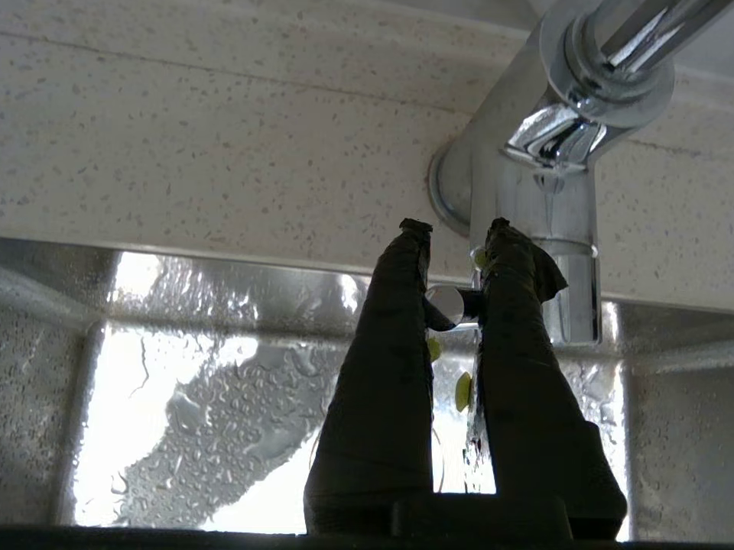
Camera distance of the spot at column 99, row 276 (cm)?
Around 26.9cm
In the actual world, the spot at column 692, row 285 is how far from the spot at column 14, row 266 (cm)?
Around 34.3cm
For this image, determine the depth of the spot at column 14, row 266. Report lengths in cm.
Around 25.3cm
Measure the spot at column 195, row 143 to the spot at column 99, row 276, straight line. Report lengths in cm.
Around 9.6cm
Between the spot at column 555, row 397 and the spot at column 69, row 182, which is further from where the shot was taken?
The spot at column 69, row 182
